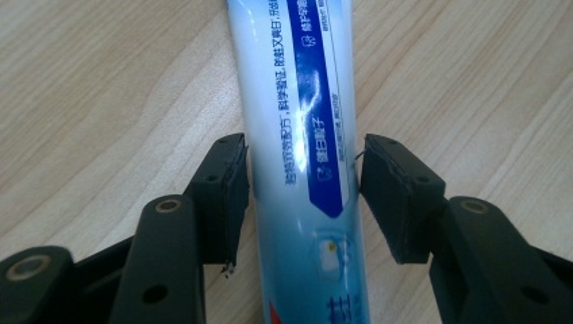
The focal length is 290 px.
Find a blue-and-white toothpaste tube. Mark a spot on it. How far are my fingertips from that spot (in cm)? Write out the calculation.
Where the fingertips would meet: at (299, 149), depth ≈ 10.8 cm
Blue-and-white toothpaste tube: at (293, 33), depth ≈ 9.5 cm
Ahead = object depth − fingertip depth = 9.5 − 10.8 = -1.3 cm
Right of the fingertips ≈ -0.2 cm
Down from the fingertips ≈ -3.7 cm
Distance = √(ahead² + right² + down²) = √((-1.3)² + (-0.2)² + (-3.7)²) = 3.9 cm
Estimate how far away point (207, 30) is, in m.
0.125
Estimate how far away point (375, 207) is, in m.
0.095
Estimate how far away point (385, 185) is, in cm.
8.7
